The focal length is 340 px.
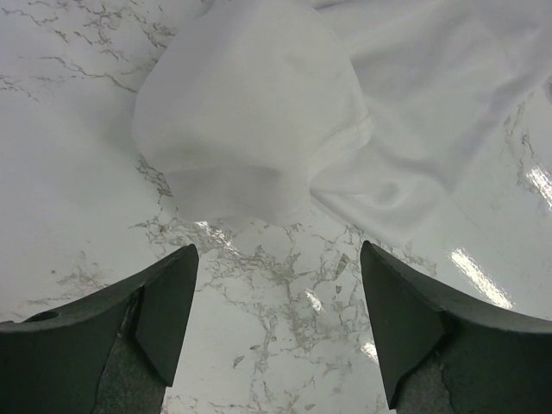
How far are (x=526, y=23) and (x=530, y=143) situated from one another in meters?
0.101

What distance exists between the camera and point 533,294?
0.346 meters

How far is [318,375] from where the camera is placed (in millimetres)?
324

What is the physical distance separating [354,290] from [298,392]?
0.379 feet

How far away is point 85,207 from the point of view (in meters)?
0.253

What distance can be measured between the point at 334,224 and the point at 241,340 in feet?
0.434

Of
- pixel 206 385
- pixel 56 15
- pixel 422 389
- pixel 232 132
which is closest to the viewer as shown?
pixel 422 389

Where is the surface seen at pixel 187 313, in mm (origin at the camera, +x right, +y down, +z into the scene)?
(-36, 41, 131)

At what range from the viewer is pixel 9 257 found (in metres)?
0.252

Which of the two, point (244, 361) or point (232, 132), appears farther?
point (244, 361)

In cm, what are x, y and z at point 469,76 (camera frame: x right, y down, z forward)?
(15.8, -11.0, 28.0)

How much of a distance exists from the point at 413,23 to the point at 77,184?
285mm

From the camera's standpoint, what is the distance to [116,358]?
77mm

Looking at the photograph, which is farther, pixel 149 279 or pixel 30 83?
pixel 30 83

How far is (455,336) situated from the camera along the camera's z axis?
0.223 feet

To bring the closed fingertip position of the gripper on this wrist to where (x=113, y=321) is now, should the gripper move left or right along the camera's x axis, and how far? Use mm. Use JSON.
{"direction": "left", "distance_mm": 36}

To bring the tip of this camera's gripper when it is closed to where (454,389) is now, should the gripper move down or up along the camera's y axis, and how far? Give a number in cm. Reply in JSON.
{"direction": "down", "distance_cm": 1.9}

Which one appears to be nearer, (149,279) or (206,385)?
(149,279)

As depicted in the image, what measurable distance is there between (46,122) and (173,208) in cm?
10.5

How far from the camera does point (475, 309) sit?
0.077 m

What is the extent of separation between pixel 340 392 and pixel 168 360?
10.89 inches

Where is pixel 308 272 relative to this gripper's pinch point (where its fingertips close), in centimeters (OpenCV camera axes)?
(2.6, 3.7, 14.7)

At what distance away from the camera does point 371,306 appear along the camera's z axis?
132mm

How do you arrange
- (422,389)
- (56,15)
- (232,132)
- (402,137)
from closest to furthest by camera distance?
(422,389) < (232,132) < (56,15) < (402,137)

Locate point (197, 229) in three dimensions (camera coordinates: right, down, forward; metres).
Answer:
(-0.067, 0.017, 0.271)

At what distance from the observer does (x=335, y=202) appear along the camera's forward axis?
28.6cm

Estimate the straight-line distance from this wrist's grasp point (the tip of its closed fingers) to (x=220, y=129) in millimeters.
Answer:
75
